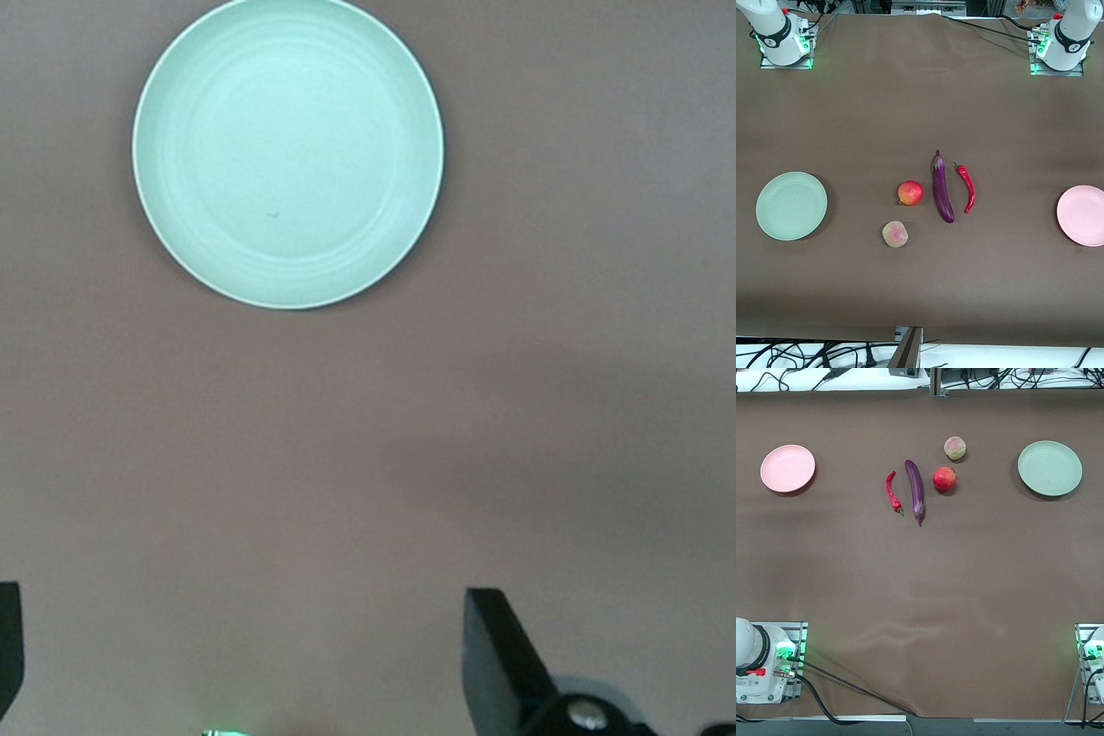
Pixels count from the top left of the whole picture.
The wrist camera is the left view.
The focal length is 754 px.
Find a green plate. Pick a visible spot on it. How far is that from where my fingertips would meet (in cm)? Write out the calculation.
Where the fingertips would meet: pixel (250, 602), depth ~ 16.4 cm
Green plate: pixel (286, 150), depth ~ 56.6 cm
Ahead = object depth - fingertip depth = 56.6 - 16.4 = 40.2 cm
Right of the fingertips ~ 0.0 cm
Down from the fingertips ~ -19.4 cm
Distance = sqrt(ahead**2 + right**2 + down**2) = sqrt(40.2**2 + 0.0**2 + (-19.4)**2) = 44.6 cm
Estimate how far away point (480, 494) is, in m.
0.63
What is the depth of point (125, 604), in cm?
67.5
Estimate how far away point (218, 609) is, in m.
0.67
